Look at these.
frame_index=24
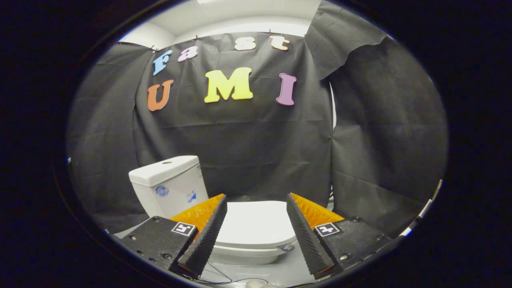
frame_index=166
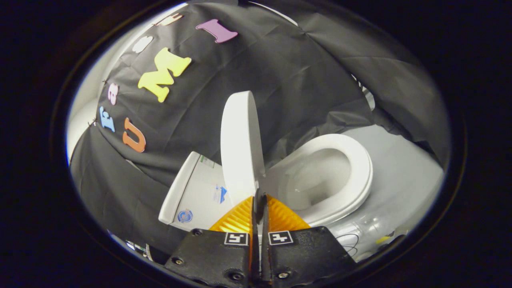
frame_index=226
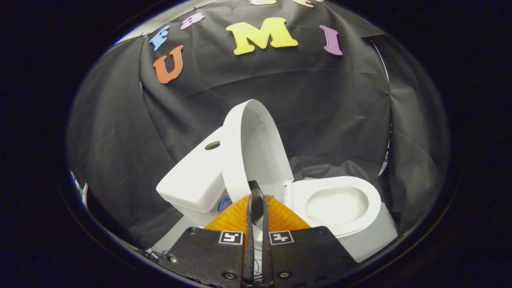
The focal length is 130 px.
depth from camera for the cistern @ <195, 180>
18 centimeters
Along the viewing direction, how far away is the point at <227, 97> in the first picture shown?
95 centimeters
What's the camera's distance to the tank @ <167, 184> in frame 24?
34 centimeters
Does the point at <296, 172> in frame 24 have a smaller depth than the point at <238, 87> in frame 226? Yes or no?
no
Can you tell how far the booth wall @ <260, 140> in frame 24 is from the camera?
106 centimeters
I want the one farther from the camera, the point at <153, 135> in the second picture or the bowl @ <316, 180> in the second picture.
the point at <153, 135> in the second picture
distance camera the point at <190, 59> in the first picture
85 centimeters
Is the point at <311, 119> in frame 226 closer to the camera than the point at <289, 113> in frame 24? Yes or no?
yes
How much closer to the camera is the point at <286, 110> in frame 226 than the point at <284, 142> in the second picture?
26 centimeters
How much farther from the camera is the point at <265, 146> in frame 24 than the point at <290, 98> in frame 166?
19 centimeters
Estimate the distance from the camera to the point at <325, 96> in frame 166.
82 centimeters
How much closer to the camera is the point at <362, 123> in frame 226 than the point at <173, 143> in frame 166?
14 centimeters
